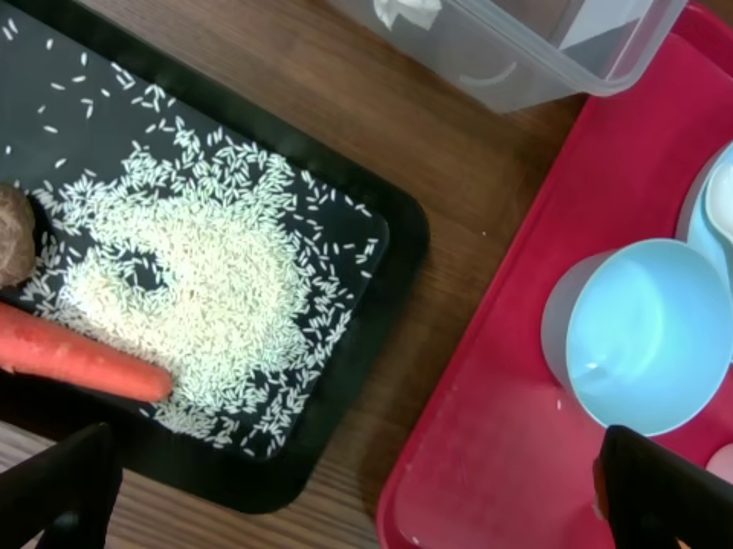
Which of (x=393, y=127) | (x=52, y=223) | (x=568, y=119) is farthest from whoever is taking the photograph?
(x=568, y=119)

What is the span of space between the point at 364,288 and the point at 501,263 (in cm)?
8.7

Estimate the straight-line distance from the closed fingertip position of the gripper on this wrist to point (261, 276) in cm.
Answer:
19.8

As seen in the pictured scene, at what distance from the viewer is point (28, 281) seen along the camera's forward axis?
254mm

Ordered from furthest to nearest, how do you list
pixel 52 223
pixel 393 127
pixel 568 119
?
pixel 568 119, pixel 393 127, pixel 52 223

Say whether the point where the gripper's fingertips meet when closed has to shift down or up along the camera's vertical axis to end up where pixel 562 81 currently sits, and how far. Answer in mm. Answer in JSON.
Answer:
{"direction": "up", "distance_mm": 121}

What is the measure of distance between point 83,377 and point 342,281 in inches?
5.70

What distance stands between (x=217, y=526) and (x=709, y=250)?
14.66 inches

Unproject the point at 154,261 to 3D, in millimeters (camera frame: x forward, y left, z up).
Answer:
(267, 115, 7)

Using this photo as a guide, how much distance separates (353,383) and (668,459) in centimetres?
22.4

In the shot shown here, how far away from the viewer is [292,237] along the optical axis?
0.284 meters

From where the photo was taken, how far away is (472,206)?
311 mm

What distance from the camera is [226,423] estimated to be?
0.285 meters

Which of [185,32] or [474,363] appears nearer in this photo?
[185,32]

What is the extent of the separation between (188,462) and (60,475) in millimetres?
217

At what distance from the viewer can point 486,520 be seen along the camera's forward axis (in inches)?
13.06

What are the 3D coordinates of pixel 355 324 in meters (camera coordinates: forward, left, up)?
(0.297, 0.007, -0.030)

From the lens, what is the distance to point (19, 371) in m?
0.239

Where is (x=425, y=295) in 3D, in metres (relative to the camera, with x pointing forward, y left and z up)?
(0.308, -0.036, -0.013)

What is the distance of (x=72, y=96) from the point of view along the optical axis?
25.2cm

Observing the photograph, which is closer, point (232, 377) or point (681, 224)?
point (232, 377)

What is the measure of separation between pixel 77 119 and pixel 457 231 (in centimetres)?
22.0

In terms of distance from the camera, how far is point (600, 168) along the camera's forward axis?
32.7 centimetres

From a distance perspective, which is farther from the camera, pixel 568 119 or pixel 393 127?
pixel 568 119

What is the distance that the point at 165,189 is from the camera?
0.872ft

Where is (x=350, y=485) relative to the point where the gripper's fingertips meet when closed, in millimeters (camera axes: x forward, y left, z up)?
(213, 8, -98)

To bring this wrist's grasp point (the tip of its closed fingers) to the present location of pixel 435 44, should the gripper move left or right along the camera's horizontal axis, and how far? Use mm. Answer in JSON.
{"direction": "right", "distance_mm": 38}
